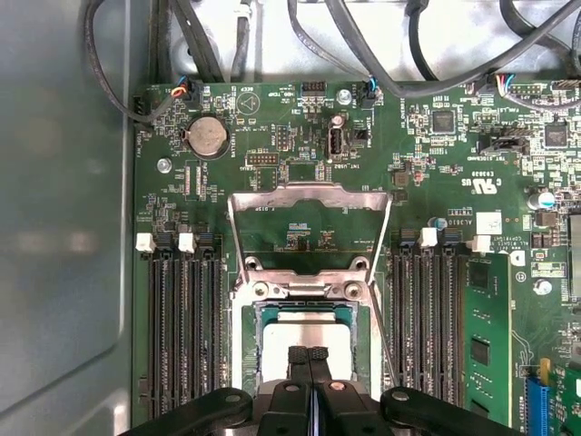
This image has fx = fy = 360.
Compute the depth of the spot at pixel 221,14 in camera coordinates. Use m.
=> ~0.21 m
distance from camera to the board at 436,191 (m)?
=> ~0.19 m
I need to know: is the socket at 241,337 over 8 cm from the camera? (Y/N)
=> Y
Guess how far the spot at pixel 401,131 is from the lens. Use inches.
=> ~7 in
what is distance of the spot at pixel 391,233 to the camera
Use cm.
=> ~18 cm
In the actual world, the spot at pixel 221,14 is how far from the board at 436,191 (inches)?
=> ~6 in
